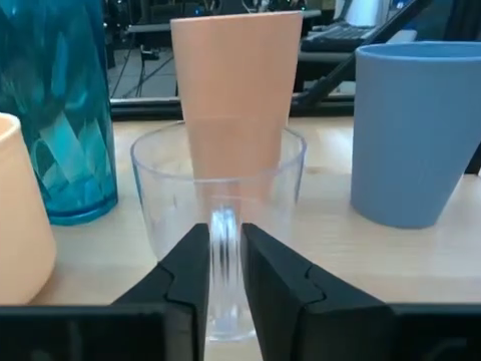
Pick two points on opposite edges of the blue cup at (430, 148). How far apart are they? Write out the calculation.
Real span: about 12.3 cm
Edges: (428, 225), (435, 42)
Span in the image = sqrt((435 - 428)^2 + (225 - 42)^2) = 183 px
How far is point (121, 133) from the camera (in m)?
0.559
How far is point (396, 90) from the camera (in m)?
0.174
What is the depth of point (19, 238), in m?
0.153
